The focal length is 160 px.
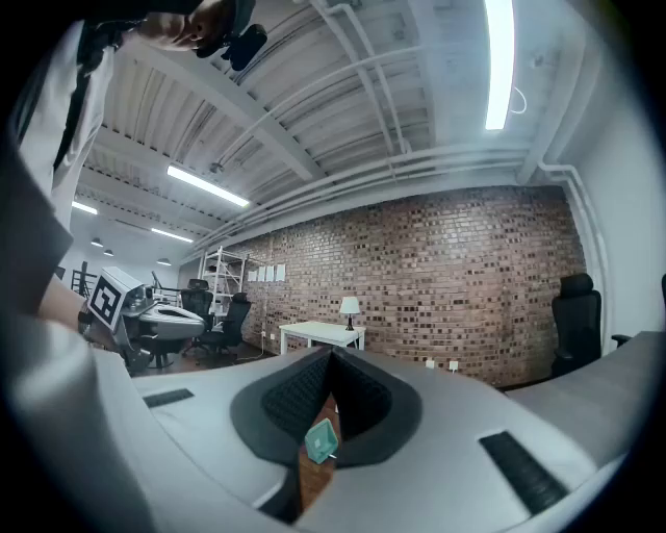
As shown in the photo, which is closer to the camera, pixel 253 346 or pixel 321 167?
pixel 321 167

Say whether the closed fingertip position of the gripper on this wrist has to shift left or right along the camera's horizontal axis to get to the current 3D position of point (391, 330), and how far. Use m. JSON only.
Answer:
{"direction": "right", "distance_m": 0.662}

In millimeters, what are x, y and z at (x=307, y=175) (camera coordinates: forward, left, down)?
(1822, 314, -1139)

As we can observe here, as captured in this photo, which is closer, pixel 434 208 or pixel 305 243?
pixel 434 208

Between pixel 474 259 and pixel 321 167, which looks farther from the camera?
pixel 321 167

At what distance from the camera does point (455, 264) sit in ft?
4.571

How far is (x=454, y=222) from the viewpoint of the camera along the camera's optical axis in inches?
57.46

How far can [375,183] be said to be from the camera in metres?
1.787

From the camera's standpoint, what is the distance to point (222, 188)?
163.8cm

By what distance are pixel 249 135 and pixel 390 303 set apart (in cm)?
260.6

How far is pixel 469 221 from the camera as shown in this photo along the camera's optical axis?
1.369 m

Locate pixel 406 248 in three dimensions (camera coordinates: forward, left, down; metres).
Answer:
(1.687, -0.849, -0.190)

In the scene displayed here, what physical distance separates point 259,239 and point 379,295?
2633 millimetres

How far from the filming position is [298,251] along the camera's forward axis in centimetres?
247.8

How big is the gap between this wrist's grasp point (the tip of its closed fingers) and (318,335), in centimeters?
138.4

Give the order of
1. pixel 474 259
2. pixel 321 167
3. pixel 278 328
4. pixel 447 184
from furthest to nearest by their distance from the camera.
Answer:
1. pixel 278 328
2. pixel 321 167
3. pixel 447 184
4. pixel 474 259

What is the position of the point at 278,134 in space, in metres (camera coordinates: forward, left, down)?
(1.313, 0.562, -1.362)

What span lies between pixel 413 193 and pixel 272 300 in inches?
105.62

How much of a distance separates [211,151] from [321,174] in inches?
62.96

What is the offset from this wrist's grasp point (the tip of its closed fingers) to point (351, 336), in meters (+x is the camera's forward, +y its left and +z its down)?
(1.248, -0.181, 0.606)

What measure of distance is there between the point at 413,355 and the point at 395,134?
2.449m

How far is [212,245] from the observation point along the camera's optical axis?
4.395 meters

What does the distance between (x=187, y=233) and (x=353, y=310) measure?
231.54 inches

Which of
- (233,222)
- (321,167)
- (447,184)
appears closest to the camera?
(447,184)

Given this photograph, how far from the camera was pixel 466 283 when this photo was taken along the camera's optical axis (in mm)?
1303

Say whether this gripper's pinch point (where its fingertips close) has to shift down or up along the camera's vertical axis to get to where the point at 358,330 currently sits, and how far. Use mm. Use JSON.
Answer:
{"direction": "down", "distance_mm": 652}

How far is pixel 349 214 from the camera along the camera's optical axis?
2149 millimetres
